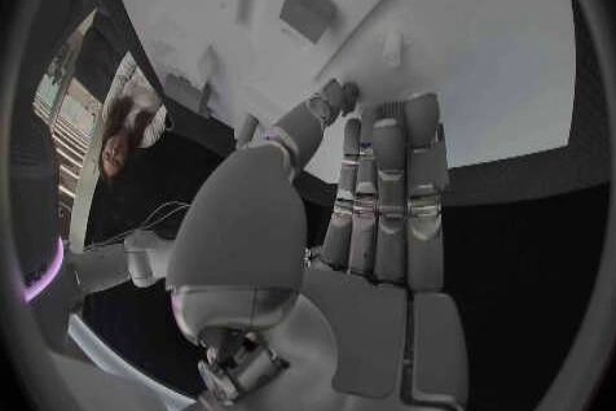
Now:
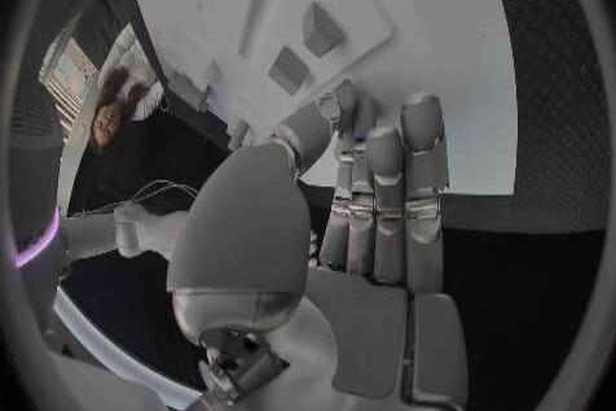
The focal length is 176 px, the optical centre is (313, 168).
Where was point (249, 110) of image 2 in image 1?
[256, 100]
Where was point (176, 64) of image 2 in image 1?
[169, 63]
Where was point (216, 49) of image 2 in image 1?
[211, 27]
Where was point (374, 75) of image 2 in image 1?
[421, 5]
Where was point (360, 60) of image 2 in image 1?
out of view
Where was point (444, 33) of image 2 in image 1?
out of view
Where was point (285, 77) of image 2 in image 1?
[305, 12]
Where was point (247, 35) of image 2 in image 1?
out of view
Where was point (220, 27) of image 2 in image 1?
out of view
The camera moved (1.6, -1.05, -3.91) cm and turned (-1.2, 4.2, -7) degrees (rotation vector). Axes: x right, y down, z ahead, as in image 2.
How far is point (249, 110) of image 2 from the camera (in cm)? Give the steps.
Match in image 1: (256, 100)
Lens distortion: too large to triangulate
Depth by eye ≈ 20.6 cm
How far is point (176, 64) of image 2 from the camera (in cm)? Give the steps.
Match in image 1: (169, 63)
Lens distortion: too large to triangulate
Depth by eye ≈ 17.5 cm
